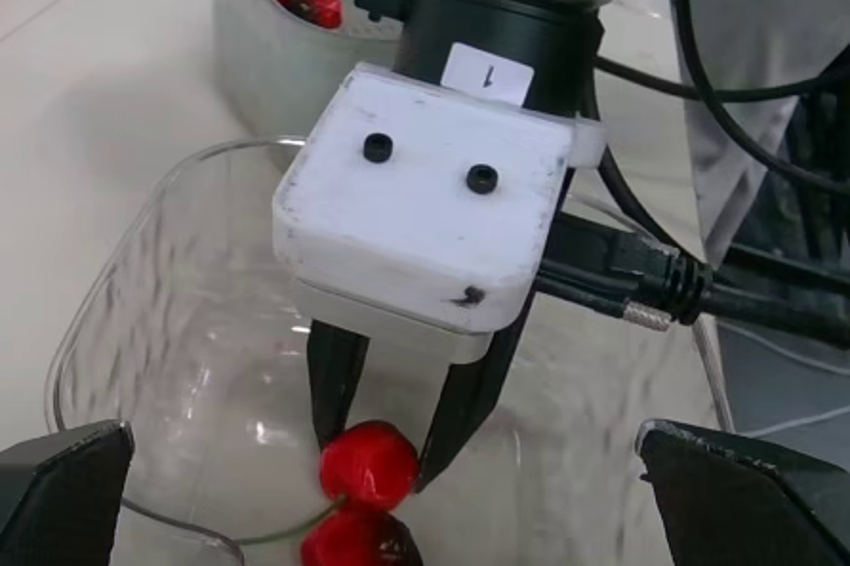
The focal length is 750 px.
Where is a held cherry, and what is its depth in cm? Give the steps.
Position in the image: (368, 460)
Opposite edges: (323, 453), (416, 473)
Apparent span = sqrt((416 - 323)**2 + (473 - 453)**2) = 95 px
Real span ~ 2.8 cm
Depth = focal length * real span / apparent span = 750 * 2.8 / 95 = 22.1 cm
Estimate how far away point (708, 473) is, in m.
0.086
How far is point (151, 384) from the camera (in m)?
0.257
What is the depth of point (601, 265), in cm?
14.8
